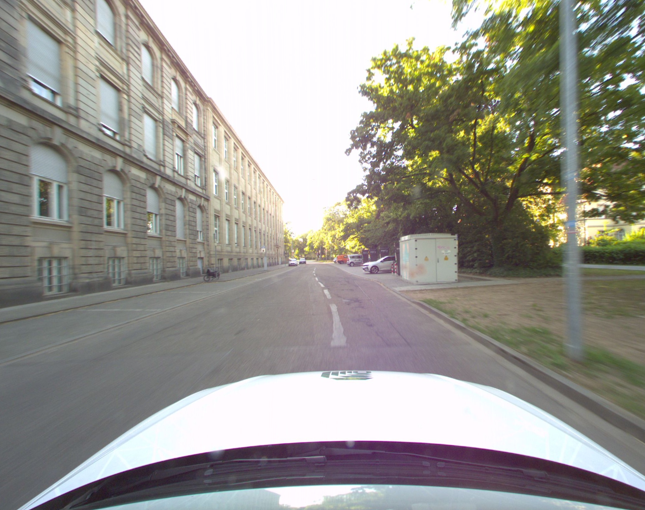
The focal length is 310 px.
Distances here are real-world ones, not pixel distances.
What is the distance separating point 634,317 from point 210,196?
28679 millimetres

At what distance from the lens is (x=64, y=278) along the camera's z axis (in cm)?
1318

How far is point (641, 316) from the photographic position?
17.4ft

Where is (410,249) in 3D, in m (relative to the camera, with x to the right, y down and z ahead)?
(4.56, -0.27, 15.42)

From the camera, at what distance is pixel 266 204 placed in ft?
186

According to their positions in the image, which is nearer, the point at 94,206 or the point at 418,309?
the point at 418,309

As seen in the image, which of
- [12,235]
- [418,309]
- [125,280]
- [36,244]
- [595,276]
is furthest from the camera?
[125,280]

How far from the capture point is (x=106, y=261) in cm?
1533

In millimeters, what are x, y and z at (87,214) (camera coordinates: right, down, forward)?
(-10123, -1734, 14039)

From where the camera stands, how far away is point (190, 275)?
23799 mm

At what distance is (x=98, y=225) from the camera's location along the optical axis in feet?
48.1

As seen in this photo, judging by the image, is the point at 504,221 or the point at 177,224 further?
the point at 177,224

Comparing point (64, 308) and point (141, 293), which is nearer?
point (64, 308)

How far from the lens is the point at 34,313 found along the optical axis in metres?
9.28

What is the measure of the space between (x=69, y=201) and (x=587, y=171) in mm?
25715

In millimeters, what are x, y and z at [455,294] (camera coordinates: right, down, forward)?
(4729, 1368, 10512)

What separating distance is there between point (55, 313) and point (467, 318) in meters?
11.6

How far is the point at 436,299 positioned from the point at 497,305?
5.96ft

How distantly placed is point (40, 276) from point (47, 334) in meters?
6.60

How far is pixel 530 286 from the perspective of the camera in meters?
10.9

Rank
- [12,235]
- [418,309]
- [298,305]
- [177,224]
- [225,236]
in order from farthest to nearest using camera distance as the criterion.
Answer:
[225,236]
[177,224]
[12,235]
[298,305]
[418,309]

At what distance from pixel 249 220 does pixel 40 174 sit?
101ft

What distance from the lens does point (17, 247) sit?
11.0 meters
